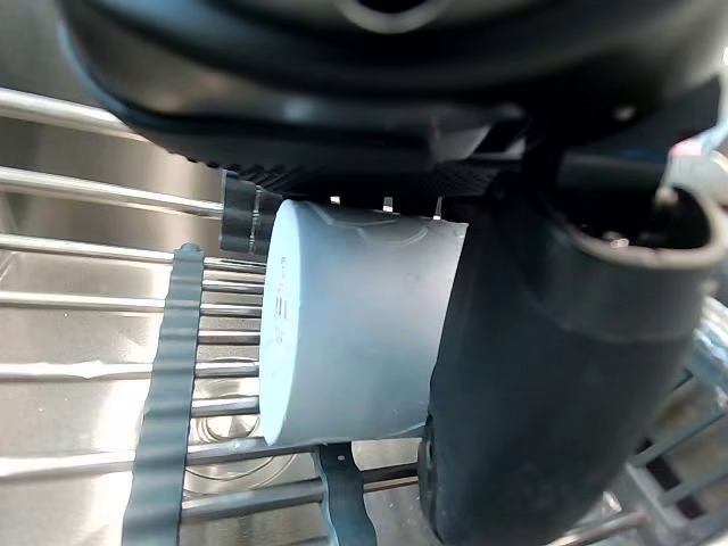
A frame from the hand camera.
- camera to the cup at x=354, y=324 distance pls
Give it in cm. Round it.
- 8 centimeters.
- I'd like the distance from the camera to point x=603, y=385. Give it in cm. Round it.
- 5 centimeters.
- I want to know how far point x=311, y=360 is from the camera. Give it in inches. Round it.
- 3 inches.
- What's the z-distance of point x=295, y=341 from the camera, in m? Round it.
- 0.08 meters.
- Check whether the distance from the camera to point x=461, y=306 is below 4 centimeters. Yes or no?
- No.
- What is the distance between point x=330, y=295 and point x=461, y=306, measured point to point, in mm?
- 30 millimeters.
